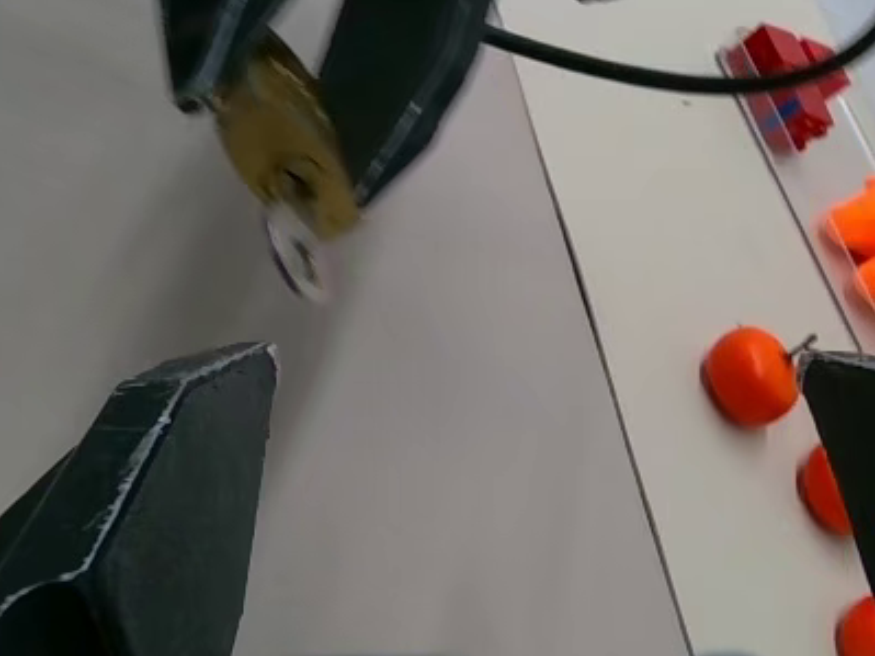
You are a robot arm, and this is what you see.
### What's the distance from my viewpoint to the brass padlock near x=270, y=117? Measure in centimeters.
11

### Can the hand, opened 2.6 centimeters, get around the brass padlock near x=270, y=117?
yep

